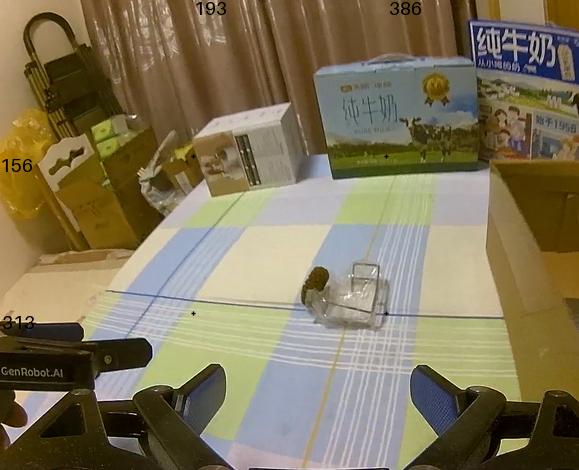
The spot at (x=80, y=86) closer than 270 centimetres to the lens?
yes
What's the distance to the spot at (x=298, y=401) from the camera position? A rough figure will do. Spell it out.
thirty-one centimetres
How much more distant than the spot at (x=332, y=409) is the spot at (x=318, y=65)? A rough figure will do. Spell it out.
one hundred fifteen centimetres
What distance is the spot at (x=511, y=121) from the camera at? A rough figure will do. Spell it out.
fifty-two centimetres
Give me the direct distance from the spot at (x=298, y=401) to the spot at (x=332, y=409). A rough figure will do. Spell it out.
three centimetres
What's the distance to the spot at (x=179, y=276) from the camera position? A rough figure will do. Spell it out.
fifty-three centimetres
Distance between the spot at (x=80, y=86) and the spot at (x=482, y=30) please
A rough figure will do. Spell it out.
one hundred ninety centimetres
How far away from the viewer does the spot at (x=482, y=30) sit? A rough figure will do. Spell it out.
forty-eight centimetres
